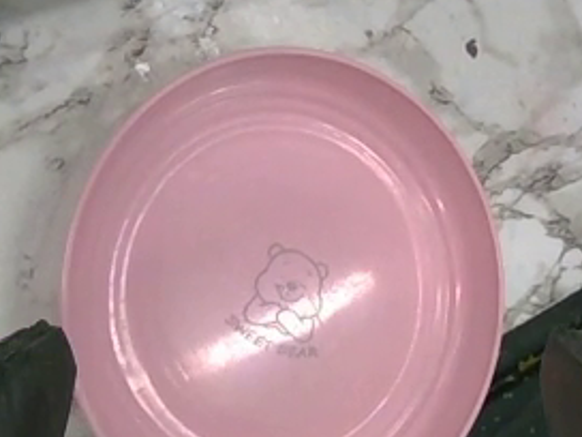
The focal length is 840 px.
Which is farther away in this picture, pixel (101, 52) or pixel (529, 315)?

pixel (529, 315)

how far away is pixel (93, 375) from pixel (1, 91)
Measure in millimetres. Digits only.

111

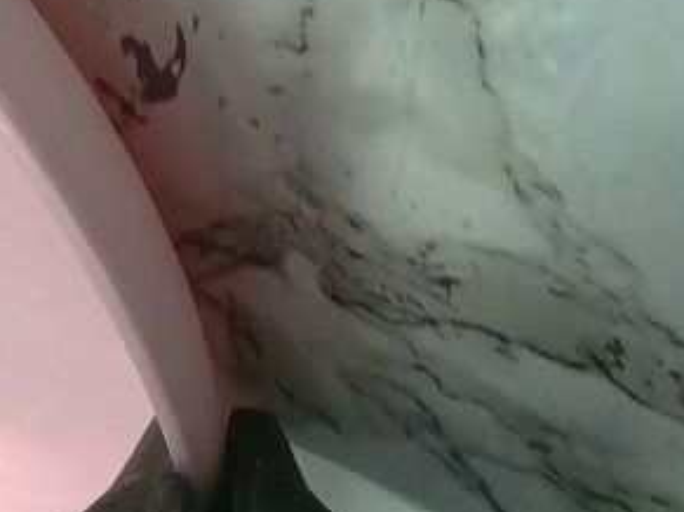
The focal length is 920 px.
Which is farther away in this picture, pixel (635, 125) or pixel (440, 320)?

pixel (440, 320)

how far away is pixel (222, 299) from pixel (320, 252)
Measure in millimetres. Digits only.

24

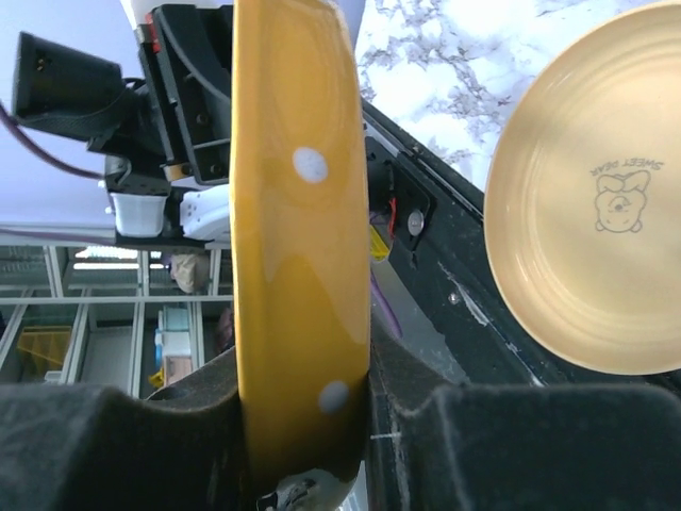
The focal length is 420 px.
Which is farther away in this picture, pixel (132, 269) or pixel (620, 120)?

pixel (132, 269)

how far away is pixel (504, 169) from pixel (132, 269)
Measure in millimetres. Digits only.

2708

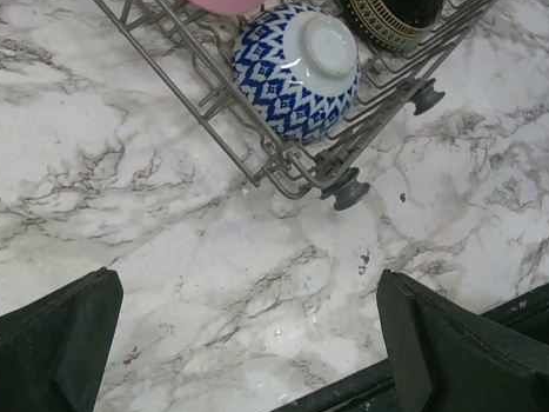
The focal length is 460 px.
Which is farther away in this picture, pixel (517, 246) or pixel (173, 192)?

pixel (517, 246)

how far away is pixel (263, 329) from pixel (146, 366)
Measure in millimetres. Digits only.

96

